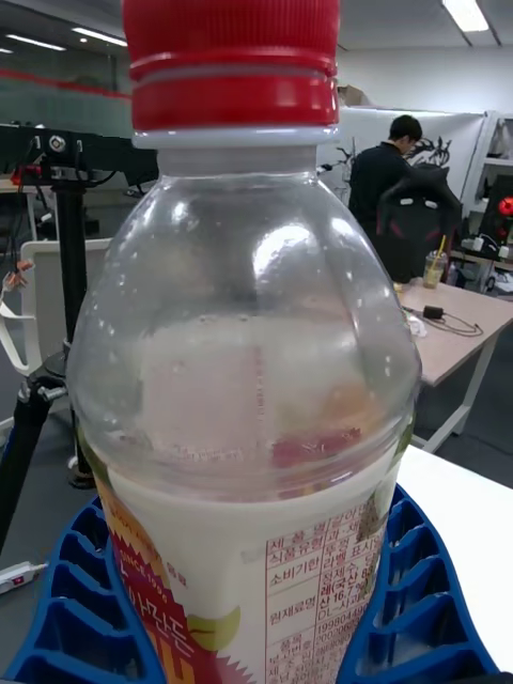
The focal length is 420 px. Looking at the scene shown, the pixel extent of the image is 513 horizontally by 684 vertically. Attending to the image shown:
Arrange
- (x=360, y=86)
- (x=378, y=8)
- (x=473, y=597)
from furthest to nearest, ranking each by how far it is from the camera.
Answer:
1. (x=360, y=86)
2. (x=378, y=8)
3. (x=473, y=597)

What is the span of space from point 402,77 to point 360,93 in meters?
0.599

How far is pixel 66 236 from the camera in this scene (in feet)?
1.742

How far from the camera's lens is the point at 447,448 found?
7.101 ft

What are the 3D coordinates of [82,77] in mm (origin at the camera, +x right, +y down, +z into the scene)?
(-2560, -3986, 6207)

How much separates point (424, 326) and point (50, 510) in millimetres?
1575

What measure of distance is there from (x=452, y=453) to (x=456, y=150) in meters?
4.294

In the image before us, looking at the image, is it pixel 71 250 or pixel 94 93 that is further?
pixel 94 93

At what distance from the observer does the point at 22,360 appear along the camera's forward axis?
1753 mm

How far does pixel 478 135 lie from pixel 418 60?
68.83 inches

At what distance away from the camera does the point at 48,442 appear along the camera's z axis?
195.2cm

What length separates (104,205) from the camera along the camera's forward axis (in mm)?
5595

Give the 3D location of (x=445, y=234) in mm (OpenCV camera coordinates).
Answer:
(1228, -708, 2691)

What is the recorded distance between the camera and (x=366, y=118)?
18.338 feet

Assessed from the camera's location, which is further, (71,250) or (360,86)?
(360,86)

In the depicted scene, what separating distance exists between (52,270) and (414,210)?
229.0cm

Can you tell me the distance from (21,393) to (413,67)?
696.5cm

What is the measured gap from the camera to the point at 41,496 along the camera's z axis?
1.673 metres

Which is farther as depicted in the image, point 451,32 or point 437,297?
point 451,32

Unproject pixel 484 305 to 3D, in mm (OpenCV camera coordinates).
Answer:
(1010, -173, 1832)

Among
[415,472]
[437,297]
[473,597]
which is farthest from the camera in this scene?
[437,297]

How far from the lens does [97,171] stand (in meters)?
0.491

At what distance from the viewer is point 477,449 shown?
2.170 metres
